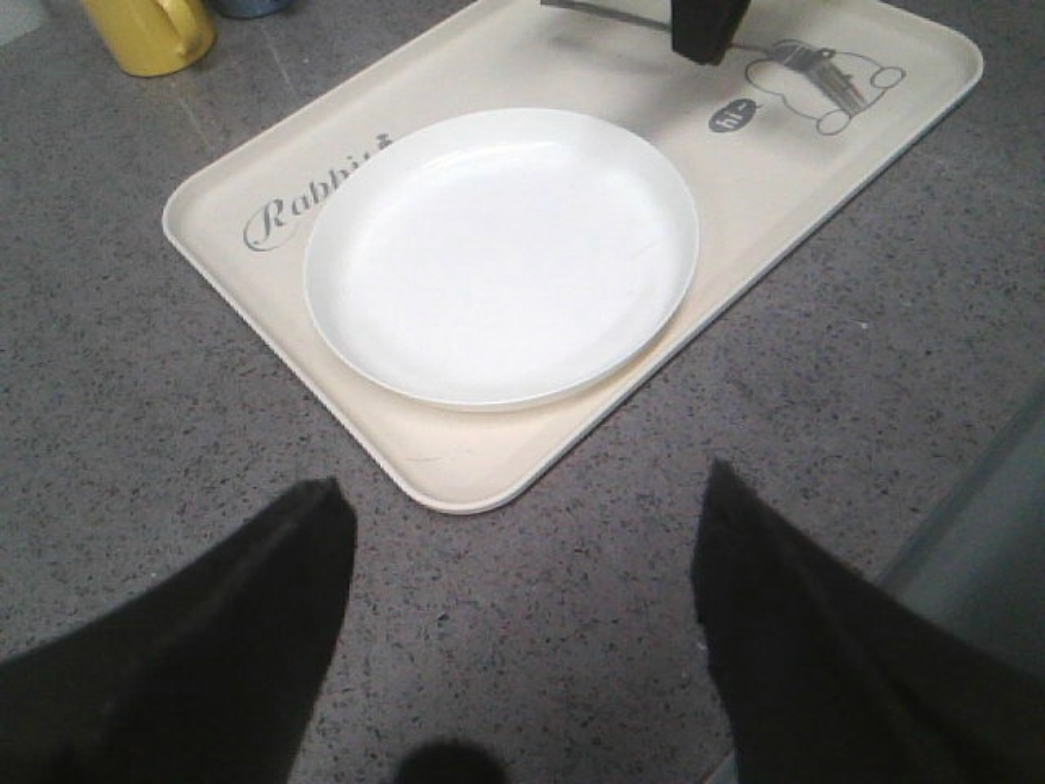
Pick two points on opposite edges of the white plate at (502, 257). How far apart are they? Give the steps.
True span ≈ 18.0 cm
Edges: (307, 259), (694, 259)
Span in pixels = 694 - 307 = 387 px
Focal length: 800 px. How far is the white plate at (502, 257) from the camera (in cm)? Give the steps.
Distance = focal length × true span / span in pixels = 800 × 18.0 / 387 = 37.2 cm
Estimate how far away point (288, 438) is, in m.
0.347
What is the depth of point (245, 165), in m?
0.450
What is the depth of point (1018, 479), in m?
0.296
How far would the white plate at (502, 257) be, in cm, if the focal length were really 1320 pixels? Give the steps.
Distance = focal length × true span / span in pixels = 1320 × 18.0 / 387 = 61.4 cm
